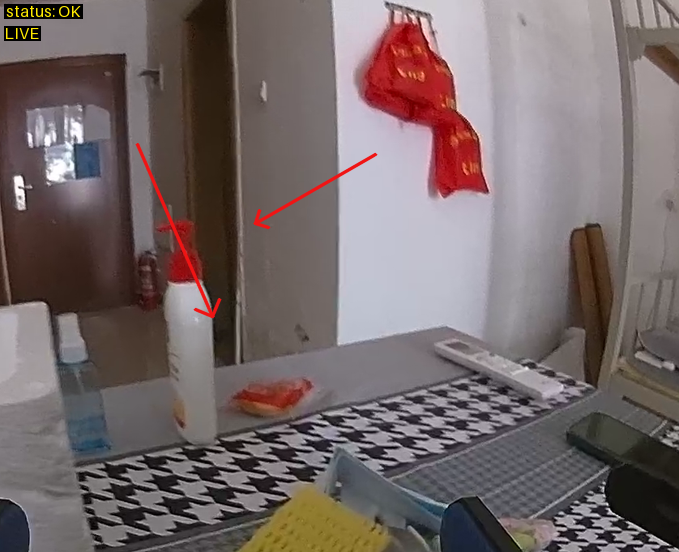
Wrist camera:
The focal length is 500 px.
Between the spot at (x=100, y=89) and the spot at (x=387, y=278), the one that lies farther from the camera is the spot at (x=100, y=89).
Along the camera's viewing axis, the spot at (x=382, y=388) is 0.57 m out.
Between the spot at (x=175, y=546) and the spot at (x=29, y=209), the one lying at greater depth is the spot at (x=29, y=209).
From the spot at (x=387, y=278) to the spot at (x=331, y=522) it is 1.44 m.
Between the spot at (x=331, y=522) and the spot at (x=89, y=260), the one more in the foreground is the spot at (x=331, y=522).
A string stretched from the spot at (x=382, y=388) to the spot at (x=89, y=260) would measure 3.53 m.
